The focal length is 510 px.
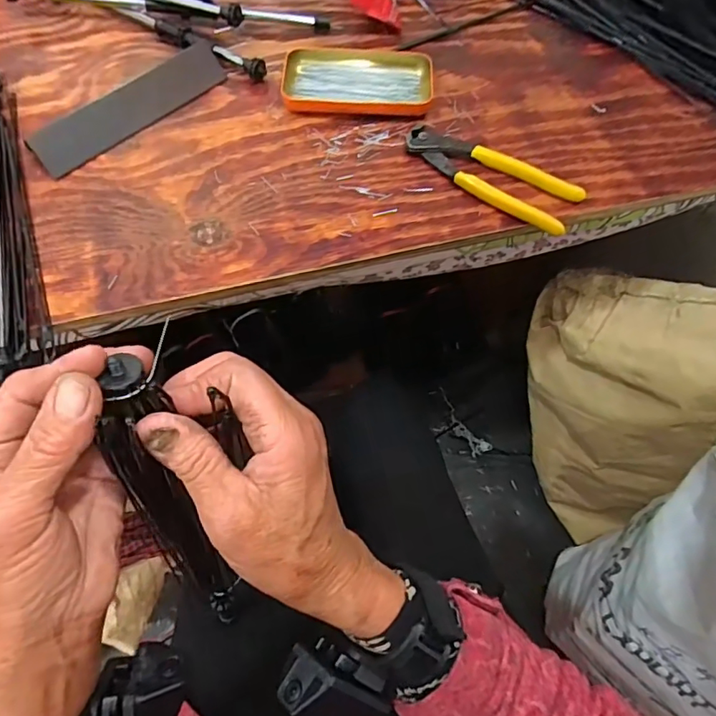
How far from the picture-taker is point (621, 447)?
0.775 meters

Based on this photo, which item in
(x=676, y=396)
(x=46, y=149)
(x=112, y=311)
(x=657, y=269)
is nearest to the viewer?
(x=112, y=311)

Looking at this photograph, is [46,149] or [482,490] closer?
[46,149]

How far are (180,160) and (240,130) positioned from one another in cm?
6.7

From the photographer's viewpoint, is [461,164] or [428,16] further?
[428,16]

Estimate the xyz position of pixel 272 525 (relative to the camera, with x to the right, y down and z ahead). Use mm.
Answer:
(-38, 74, 227)

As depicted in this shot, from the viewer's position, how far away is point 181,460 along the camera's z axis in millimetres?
226

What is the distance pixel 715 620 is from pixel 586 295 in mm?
395

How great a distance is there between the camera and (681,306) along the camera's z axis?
635mm

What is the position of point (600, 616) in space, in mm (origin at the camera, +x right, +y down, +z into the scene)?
(339, 361, 717)

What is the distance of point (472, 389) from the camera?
3.830 feet

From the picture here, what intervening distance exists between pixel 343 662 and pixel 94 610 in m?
0.128

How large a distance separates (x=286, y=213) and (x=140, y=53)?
0.275 metres

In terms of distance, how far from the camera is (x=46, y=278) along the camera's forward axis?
0.416 metres

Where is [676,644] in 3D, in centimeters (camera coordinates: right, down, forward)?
(35.0, 31.4, 56.1)

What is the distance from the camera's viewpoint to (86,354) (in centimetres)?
21.1

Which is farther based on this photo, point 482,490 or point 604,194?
point 482,490

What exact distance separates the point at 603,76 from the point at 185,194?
46.6 cm

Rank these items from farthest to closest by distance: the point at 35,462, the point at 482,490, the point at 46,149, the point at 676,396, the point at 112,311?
the point at 482,490, the point at 676,396, the point at 46,149, the point at 112,311, the point at 35,462

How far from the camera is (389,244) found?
441 millimetres

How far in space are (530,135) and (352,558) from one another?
0.445 metres

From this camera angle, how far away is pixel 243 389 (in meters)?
0.231

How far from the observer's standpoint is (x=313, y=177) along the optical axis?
1.547 ft
